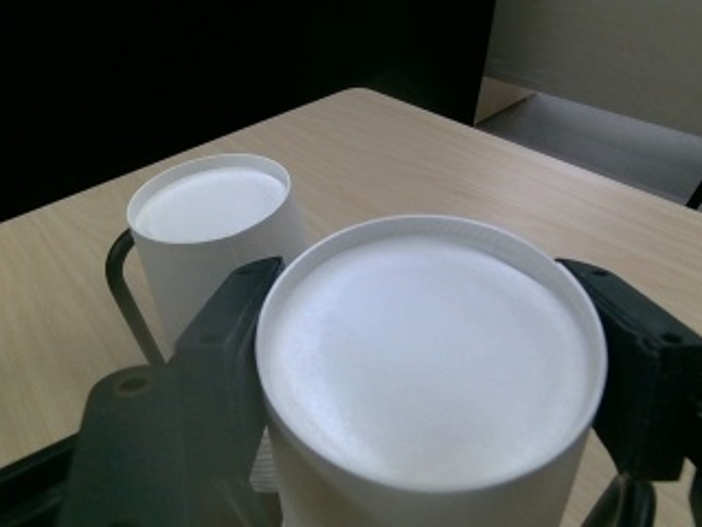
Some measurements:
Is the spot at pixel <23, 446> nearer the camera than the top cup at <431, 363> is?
Nope.
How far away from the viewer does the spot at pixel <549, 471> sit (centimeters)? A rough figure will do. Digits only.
6
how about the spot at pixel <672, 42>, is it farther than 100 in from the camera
Nope.
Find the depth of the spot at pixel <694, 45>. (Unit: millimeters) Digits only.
1174
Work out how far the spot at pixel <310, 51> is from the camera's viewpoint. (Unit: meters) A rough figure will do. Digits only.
0.93
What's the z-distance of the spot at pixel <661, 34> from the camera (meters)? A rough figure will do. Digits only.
1.22
